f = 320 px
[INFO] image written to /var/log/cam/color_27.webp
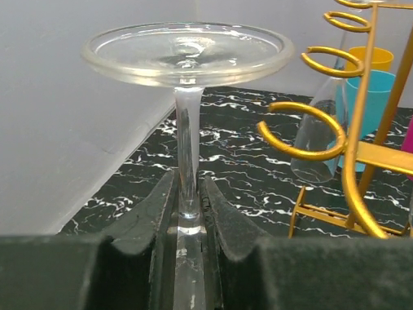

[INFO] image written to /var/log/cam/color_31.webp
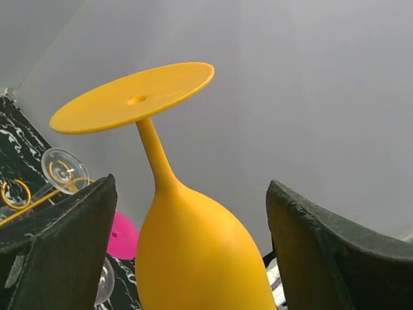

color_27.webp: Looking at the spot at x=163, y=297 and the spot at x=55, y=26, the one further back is the spot at x=55, y=26.
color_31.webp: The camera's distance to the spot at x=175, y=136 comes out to 877 millimetres.
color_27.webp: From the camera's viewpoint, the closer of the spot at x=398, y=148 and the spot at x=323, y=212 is the spot at x=323, y=212.
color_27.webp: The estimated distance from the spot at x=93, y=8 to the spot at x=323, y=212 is 523 millimetres.
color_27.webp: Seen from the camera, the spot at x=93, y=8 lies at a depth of 550 millimetres.
